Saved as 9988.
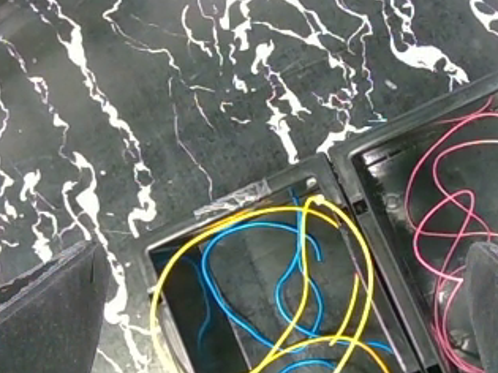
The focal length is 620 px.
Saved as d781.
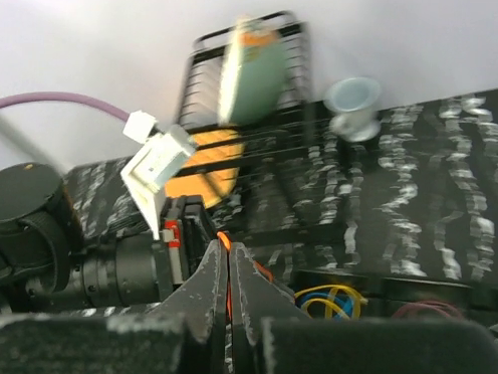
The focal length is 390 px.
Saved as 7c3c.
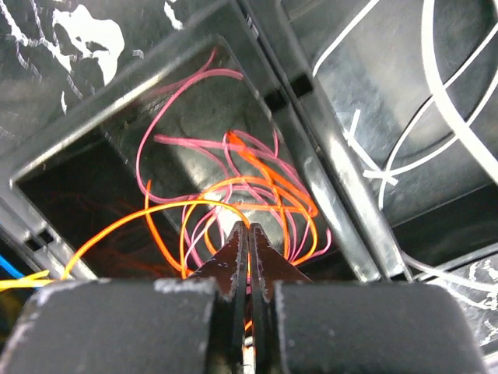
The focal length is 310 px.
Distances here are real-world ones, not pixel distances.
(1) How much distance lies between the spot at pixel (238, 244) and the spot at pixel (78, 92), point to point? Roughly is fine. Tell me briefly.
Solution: Roughly 15 centimeters in a straight line.
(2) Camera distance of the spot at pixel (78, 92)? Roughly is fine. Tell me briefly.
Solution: Its depth is about 18 centimeters.
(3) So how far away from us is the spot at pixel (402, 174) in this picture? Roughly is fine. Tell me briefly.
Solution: I'd say 19 centimeters.
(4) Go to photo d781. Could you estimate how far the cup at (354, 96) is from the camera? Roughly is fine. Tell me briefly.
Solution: I'd say 74 centimeters.
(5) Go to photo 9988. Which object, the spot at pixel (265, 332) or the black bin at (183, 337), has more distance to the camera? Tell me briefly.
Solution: The spot at pixel (265, 332) is further.
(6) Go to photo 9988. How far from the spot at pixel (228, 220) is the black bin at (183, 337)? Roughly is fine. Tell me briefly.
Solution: 7 centimeters
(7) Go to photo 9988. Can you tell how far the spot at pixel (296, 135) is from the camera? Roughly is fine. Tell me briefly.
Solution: Maybe 40 centimeters.
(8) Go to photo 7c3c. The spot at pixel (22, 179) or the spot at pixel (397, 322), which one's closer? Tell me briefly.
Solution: The spot at pixel (397, 322), by the look of it.
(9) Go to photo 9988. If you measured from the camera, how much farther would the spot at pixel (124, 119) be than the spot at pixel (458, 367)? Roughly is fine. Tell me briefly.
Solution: The spot at pixel (124, 119) is 9 centimeters farther back.
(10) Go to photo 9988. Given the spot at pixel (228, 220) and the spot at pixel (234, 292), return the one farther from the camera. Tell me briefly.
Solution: The spot at pixel (234, 292) lies farther out.
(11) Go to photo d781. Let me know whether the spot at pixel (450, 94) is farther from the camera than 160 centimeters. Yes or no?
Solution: No.
